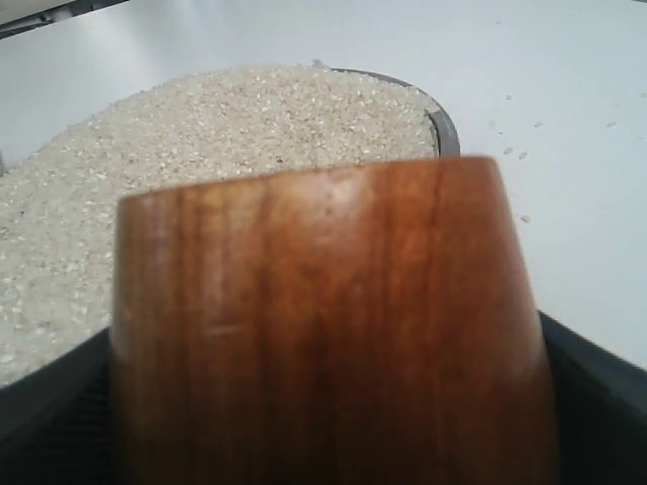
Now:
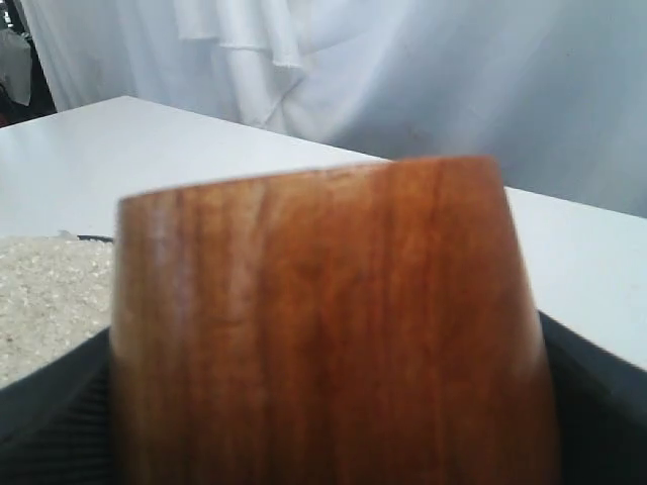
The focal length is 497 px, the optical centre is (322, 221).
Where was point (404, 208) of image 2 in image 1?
moved
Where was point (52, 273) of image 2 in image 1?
[314, 100]
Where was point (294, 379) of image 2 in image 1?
moved
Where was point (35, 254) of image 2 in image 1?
[295, 81]
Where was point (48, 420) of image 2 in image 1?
on the gripper
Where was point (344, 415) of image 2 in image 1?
moved
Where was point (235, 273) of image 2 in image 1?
moved
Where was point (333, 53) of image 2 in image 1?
out of view
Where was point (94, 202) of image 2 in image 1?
[311, 48]
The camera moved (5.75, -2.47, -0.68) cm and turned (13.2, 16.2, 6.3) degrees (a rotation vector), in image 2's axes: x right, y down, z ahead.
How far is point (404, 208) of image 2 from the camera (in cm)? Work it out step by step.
Match in image 1: it moved, so can't triangulate
Depth by eye ≈ 7.1 cm
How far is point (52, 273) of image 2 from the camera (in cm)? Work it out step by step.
Match in image 1: (314, 100)
Lens distortion: small
Without the rotation = (314, 100) rotated by (-13.2, -16.2, -6.3) degrees = (163, 224)
Parallax in x = 163 − 52 = 111 px
Pixels from centre = 163 − 322 = -159 px
Depth = (focal length × move right − pixels from centre × move ahead) ÷ parallax = (497 × 5.75 − (-159) × (-0.68)) ÷ 111 = (2857.75 − 108.12) ÷ 111 = 2749.63 ÷ 111 = 24.8 cm
